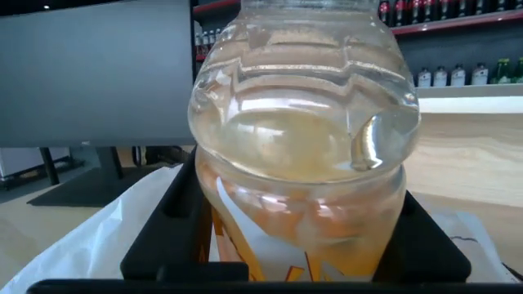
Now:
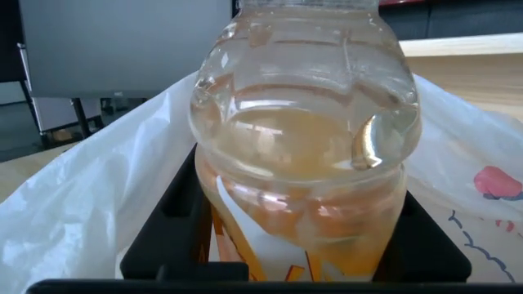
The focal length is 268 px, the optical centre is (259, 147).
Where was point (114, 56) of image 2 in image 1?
[82, 108]
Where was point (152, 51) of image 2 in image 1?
[119, 103]
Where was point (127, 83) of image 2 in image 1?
[95, 132]
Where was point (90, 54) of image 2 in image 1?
[58, 106]
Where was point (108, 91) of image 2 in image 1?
[76, 140]
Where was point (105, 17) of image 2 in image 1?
[73, 73]
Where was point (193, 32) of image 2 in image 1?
[157, 85]
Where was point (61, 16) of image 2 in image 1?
[29, 72]
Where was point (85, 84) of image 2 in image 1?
[52, 134]
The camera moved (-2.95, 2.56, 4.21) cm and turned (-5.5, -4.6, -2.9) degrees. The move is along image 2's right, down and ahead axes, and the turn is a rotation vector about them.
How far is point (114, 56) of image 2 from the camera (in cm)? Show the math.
Same point in image 1: (82, 108)
Lens distortion: small
Corrected for the turn = (82, 108) rotated by (5.5, 4.6, 2.9) degrees = (111, 76)
Disparity in y = 76 - 56 = 20 px
Pixels from centre = 76 - 147 = -71 px
Depth = (focal length * move down - pixels from centre * move ahead) / disparity = (268 * 2.56 - (-71) * 4.21) / 20 = (686.08 - (-298.91)) / 20 = 984.99 / 20 = 49.2 cm
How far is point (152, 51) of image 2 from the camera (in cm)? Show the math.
Same point in image 1: (119, 103)
Lens distortion: small
Corrected for the turn = (119, 103) rotated by (5.5, 4.6, 2.9) degrees = (146, 72)
Disparity in y = 72 - 51 = 21 px
Pixels from centre = 72 - 147 = -75 px
Depth = (focal length * move down - pixels from centre * move ahead) / disparity = (268 * 2.56 - (-75) * 4.21) / 21 = (686.08 - (-315.75)) / 21 = 1001.83 / 21 = 47.7 cm
